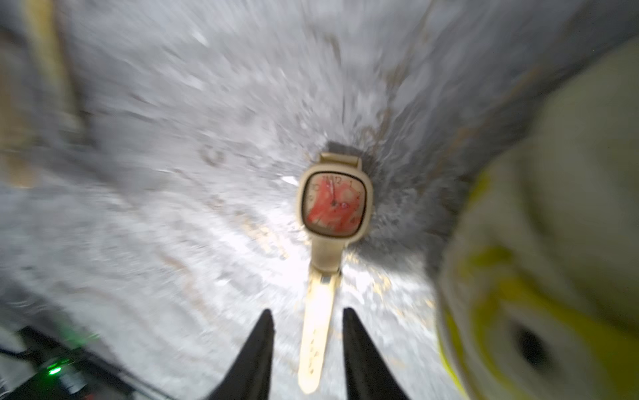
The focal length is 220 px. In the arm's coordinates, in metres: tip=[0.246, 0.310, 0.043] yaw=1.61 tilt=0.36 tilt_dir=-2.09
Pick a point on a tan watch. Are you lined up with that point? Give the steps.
Tan watch: pixel (335, 188)
Going straight down, the gripper lands at: (327, 281)
Offset right in the picture ≈ 0.004 m
Offset up in the picture ≈ 0.051 m
Picture right, in the arm's axes = (cos(yaw), sin(yaw)) = (cos(1.61), sin(1.61)) = (-0.039, 0.999)
Picture up, in the arm's axes = (-sin(yaw), cos(yaw)) = (-0.999, -0.039)
Move = offset right · picture right + offset up · picture up = 0.004 · (-0.039, 0.999) + 0.051 · (-0.999, -0.039) = (-0.051, 0.002) m
Goal = tip + move = (0.246, 0.310) + (-0.051, 0.002) = (0.195, 0.312) m
Length of the move = √((-0.051)² + 0.002²) = 0.051 m
Lined up (within 0.02 m)? 0.051 ≥ 0.02, so no
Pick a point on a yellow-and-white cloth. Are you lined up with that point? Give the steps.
Yellow-and-white cloth: pixel (537, 284)
Going straight down, the gripper lands at: (327, 281)
Offset right in the picture ≈ 0.061 m
Offset up in the picture ≈ 0.042 m
Picture right, in the arm's axes = (cos(yaw), sin(yaw)) = (cos(1.61), sin(1.61)) = (-0.039, 0.999)
Picture up, in the arm's axes = (-sin(yaw), cos(yaw)) = (-0.999, -0.039)
Move = offset right · picture right + offset up · picture up = 0.061 · (-0.039, 0.999) + 0.042 · (-0.999, -0.039) = (-0.044, 0.059) m
Goal = tip + move = (0.246, 0.310) + (-0.044, 0.059) = (0.202, 0.369) m
Length of the move = √((-0.044)² + 0.059²) = 0.074 m
Lined up (within 0.02 m)? 0.074 ≥ 0.02, so no
